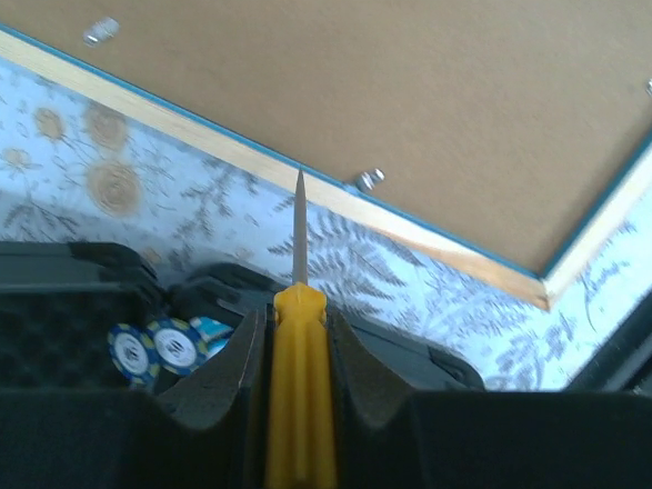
Find a small metal clip. Give the pixel, then the depth in meters.
Answer: <369, 180>, 0.276 meters
I'd like the distance from the camera to the spot at <33, 159>. Give it in meters. Number only.
Answer: 0.306
Find the distance between the spot at <249, 117> and the spot at <201, 329>. Give it in meters. Number only.
Answer: 0.126
